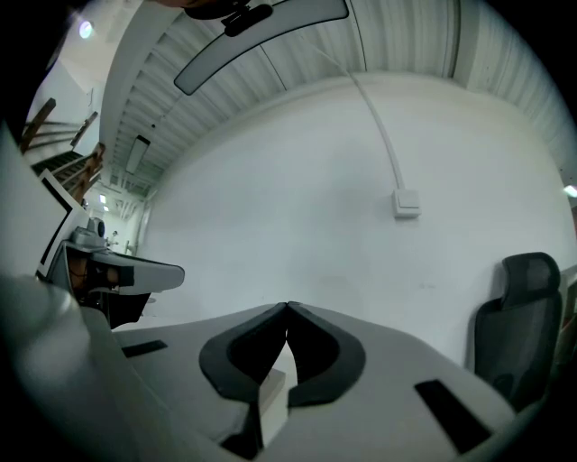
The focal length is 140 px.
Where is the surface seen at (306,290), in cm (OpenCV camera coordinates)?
(5.9, 20.9, 46.4)

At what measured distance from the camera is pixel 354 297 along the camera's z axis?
393 mm

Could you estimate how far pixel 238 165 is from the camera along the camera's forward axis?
32.50 inches

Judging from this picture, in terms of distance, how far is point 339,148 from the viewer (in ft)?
1.806

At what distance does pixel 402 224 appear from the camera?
1.255 ft

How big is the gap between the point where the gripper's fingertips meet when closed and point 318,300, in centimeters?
39.3

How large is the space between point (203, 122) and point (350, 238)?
2044 millimetres

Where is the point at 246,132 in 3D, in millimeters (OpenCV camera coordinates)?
(-349, -808, 930)

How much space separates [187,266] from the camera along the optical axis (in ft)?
2.620

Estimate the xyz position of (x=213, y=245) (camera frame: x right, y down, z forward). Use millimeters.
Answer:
(-443, 81, 725)

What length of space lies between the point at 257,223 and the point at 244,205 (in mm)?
149

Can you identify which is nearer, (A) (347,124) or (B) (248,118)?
(A) (347,124)

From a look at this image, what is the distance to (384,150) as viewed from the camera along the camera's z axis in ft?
1.513

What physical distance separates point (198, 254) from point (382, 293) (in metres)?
0.967

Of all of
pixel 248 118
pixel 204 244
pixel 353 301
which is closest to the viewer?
pixel 353 301

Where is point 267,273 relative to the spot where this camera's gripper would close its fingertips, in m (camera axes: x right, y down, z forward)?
(-0.085, 0.120, 0.435)

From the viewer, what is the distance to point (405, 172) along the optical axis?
0.407 m

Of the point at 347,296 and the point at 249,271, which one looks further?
the point at 249,271

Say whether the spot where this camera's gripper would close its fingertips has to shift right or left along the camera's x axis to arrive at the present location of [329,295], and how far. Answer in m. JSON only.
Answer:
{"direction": "right", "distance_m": 0.142}

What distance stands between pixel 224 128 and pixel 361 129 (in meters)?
1.390

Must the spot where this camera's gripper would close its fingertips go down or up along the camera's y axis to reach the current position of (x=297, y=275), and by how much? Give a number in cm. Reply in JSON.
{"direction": "down", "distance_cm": 11.0}

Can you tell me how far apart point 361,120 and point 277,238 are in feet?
2.443

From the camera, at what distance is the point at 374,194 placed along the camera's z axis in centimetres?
44.4

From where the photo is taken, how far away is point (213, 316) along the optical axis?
606 millimetres

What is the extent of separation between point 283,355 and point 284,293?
25.5cm

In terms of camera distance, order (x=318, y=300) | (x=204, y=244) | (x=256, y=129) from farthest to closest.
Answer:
(x=256, y=129) → (x=204, y=244) → (x=318, y=300)

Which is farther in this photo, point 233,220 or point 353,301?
point 233,220
